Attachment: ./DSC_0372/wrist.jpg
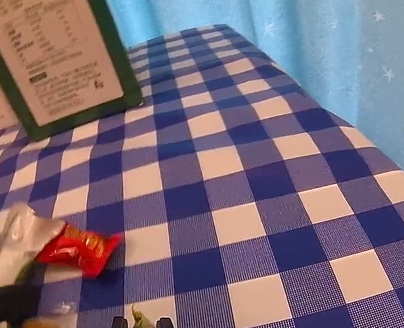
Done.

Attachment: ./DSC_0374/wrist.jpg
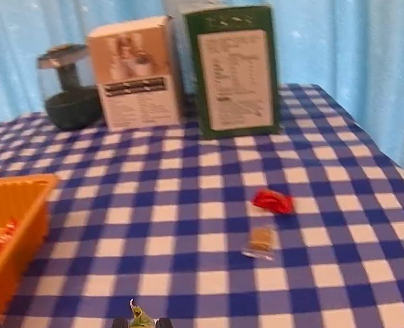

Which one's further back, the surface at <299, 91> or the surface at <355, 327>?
the surface at <299, 91>
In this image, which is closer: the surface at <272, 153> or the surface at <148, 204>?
the surface at <148, 204>
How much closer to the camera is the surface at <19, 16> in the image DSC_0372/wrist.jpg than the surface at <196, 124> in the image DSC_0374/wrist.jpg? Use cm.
35.0 cm
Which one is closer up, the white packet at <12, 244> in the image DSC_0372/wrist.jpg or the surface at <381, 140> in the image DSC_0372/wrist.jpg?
the white packet at <12, 244> in the image DSC_0372/wrist.jpg
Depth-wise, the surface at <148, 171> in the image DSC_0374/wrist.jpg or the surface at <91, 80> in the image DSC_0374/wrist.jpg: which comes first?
the surface at <148, 171> in the image DSC_0374/wrist.jpg
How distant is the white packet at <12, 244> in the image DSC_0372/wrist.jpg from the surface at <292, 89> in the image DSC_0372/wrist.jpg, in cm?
26.3 cm
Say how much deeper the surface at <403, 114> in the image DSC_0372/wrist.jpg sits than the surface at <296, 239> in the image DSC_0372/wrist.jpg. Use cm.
43.3 cm
